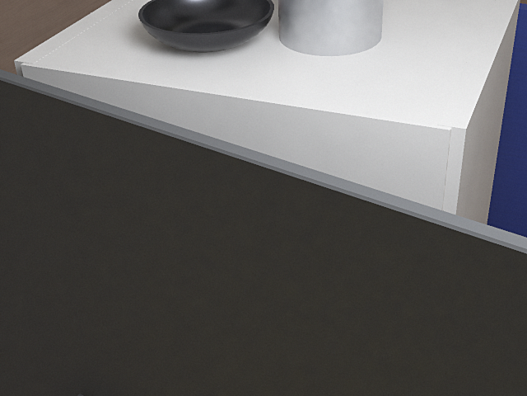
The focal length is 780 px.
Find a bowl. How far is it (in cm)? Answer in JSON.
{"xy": [205, 21], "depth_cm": 61.8}
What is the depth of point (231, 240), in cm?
33.2
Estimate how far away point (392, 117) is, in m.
0.481
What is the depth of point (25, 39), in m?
3.733
